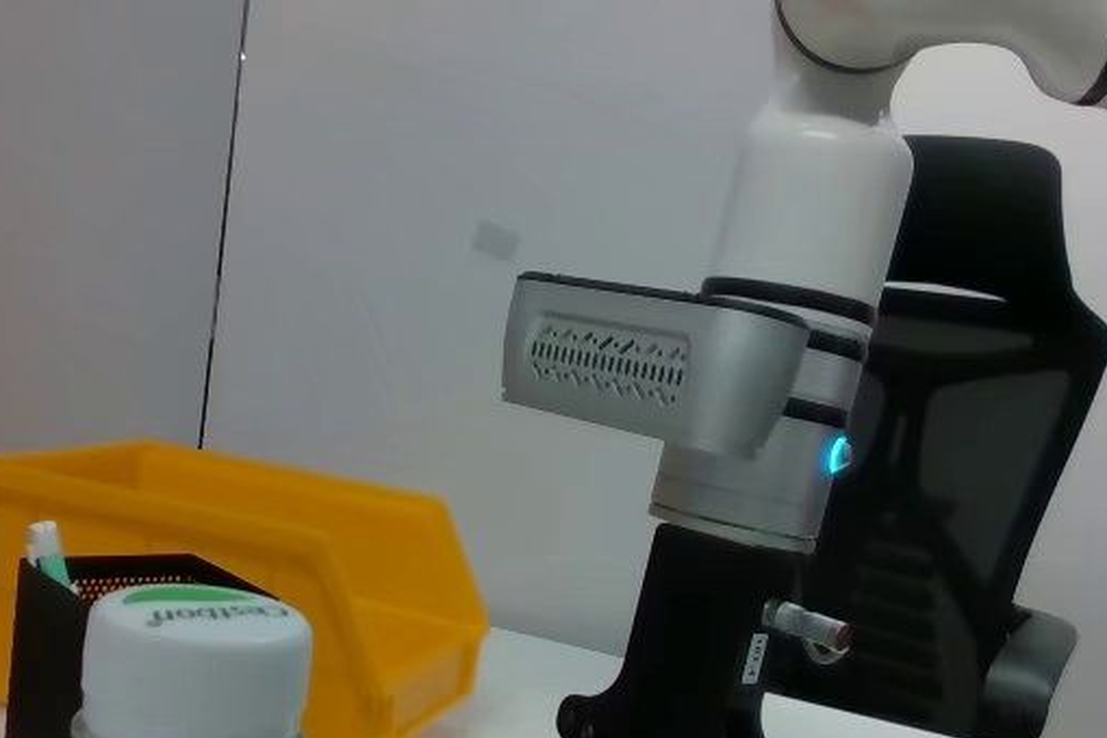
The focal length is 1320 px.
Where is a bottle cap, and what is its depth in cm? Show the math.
Location: (196, 671)
Opposite edges: (83, 668), (306, 680)
Size in the image = sqrt((306 - 83)^2 + (680 - 668)^2) = 223 px
Actual size: about 3.1 cm
Depth = focal length * actual size / size in the image = 1320 * 3.1 / 223 = 18.3 cm
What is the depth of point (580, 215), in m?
0.87
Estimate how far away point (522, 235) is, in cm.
88.1
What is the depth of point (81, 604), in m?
0.43
